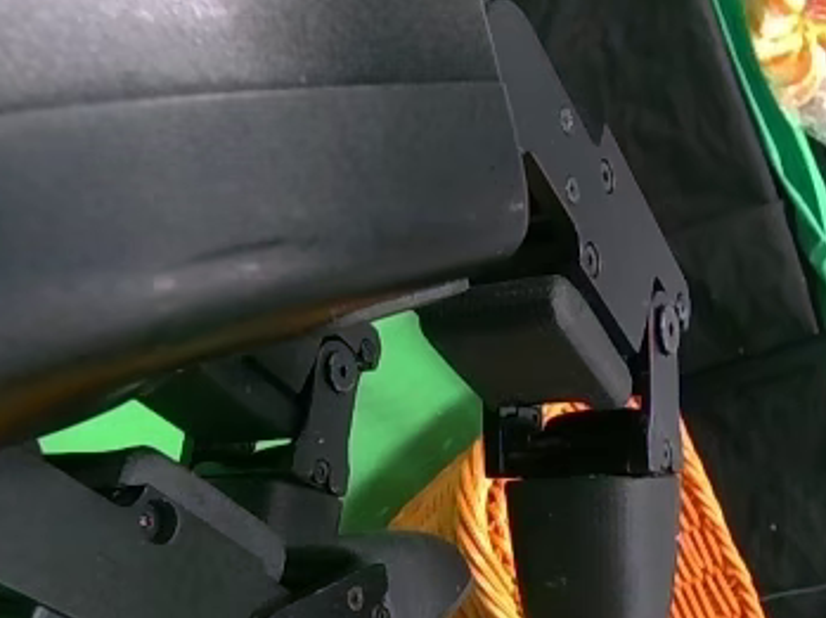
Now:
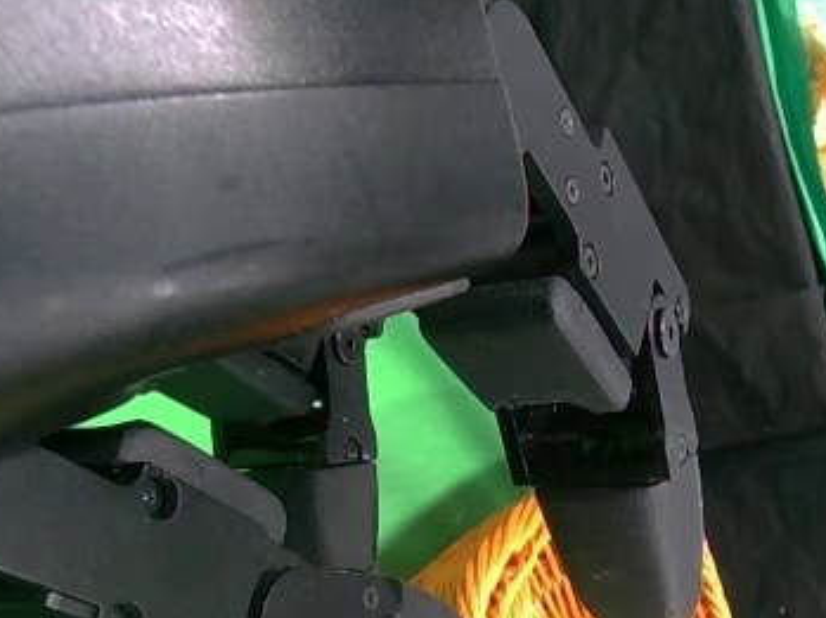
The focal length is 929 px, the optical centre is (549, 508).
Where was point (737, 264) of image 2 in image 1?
[696, 185]
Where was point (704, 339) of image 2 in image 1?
hidden
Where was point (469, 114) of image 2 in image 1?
on the gripper
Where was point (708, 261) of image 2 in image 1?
[667, 186]
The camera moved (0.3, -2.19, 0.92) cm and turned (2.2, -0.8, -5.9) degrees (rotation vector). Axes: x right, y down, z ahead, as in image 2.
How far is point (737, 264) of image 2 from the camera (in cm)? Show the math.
In image 1: (696, 185)
Lens distortion: small
With the camera's turn undone = (696, 185) rotated by (-2.2, 0.8, 5.9) degrees = (738, 241)
Disparity in y = 241 - 264 = -23 px
Pixels from centre = 241 - 508 = -267 px
Depth = (focal length * move down - pixels from centre * move ahead) / disparity = (929 * (-2.19) - (-267) * 0.92) / (-23) = (-2034.51 - (-245.64)) / (-23) = -1788.87 / (-23) = 77.8 cm
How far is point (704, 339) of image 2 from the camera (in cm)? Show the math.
In image 1: hidden, so can't triangulate
Estimated depth ≈ 80.9 cm
